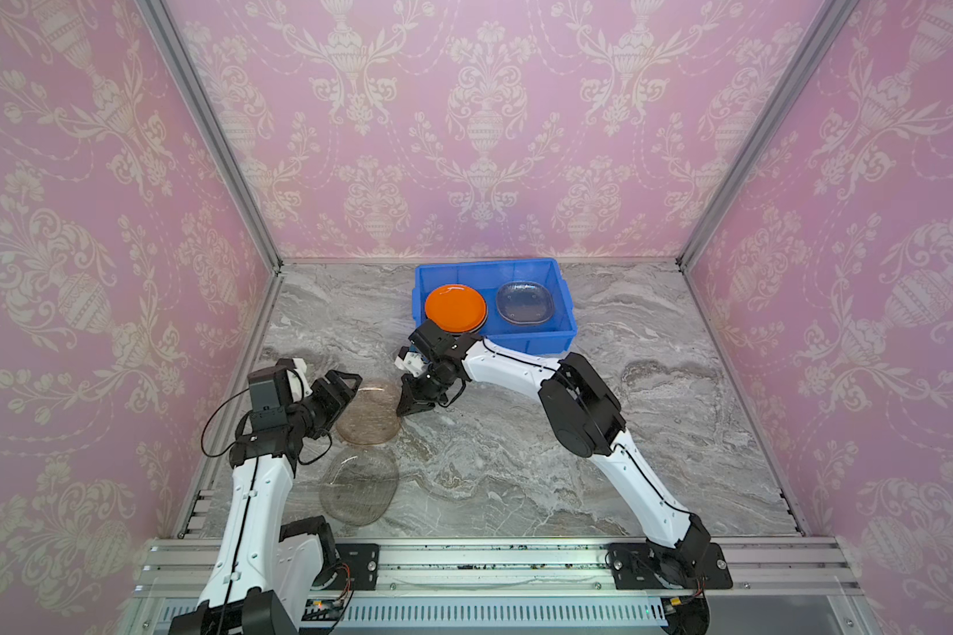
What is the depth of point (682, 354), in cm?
103.9
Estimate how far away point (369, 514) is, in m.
0.81
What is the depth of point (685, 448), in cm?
89.2
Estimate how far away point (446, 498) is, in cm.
83.3
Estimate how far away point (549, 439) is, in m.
0.91
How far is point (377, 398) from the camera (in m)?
0.97
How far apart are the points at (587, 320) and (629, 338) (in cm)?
10.9
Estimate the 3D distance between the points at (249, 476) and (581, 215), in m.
0.97
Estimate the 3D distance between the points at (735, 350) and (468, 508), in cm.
76.5
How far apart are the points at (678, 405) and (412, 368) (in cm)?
60.4
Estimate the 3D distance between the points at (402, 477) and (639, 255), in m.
0.91
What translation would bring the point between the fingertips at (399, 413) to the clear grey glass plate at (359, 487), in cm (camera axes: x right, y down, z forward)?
-6.5, 12.4, -9.0
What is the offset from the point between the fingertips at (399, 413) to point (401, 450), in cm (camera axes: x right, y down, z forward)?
1.2, 6.5, -4.4
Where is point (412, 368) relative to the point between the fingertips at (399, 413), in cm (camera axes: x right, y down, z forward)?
2.2, -8.5, 7.7
